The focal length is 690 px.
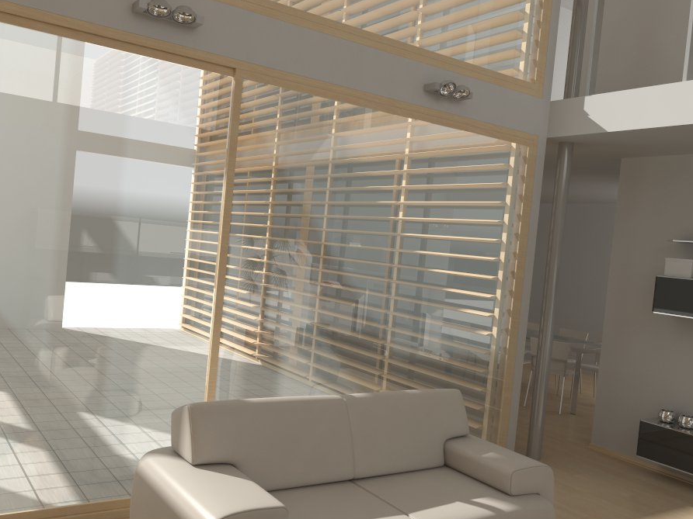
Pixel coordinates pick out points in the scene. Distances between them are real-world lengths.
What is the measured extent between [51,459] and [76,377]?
45cm

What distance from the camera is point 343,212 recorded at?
15.1 ft

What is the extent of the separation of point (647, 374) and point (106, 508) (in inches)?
177

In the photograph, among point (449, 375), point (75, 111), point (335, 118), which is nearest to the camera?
point (75, 111)

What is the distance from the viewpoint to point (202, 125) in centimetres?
404

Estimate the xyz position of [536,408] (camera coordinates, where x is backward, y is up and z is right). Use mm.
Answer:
(-5791, -1261, 1606)

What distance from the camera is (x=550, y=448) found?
6.21 metres

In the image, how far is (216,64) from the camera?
406 centimetres

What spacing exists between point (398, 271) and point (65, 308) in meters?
2.24

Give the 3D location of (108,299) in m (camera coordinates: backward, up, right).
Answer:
(-3.81, -0.22, -1.31)

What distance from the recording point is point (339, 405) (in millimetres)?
3698

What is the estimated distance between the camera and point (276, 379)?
4.41 metres

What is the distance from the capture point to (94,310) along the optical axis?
3.77m

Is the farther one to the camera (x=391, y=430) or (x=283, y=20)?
(x=283, y=20)

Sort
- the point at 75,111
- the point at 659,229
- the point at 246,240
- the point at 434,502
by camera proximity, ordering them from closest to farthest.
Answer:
the point at 434,502
the point at 75,111
the point at 246,240
the point at 659,229

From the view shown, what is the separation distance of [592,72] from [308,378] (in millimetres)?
3258

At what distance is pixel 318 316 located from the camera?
14.9ft

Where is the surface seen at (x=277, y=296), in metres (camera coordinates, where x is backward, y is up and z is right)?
(-4.37, -0.24, -0.44)

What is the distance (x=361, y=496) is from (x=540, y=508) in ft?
3.12

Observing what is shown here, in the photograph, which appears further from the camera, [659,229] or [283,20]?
[659,229]

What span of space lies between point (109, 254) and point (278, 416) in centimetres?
131

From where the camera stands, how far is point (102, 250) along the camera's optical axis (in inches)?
148

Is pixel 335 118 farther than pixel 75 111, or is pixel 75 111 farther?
pixel 335 118
